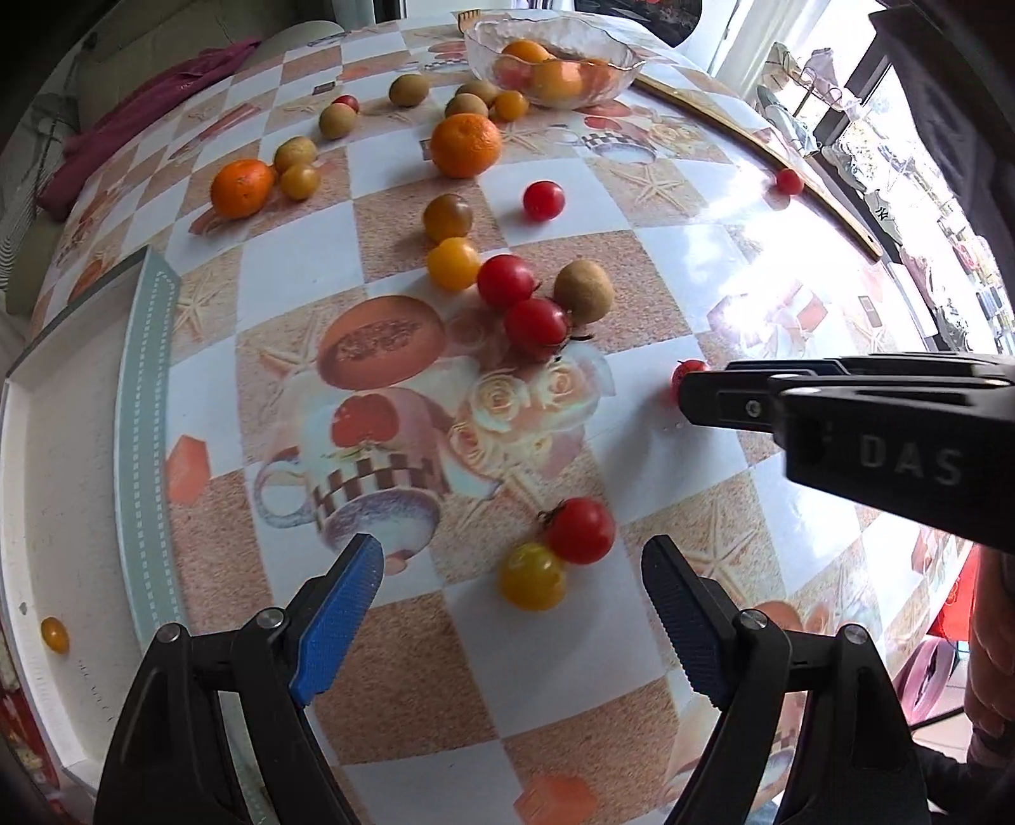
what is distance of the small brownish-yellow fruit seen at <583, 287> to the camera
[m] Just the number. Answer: 0.134
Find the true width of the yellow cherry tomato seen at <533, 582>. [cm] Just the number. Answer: 2.0
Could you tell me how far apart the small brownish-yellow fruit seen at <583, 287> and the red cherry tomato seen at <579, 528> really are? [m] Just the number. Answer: 0.084
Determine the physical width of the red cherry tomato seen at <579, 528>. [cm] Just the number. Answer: 2.2
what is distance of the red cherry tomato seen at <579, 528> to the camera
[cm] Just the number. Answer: 11.6
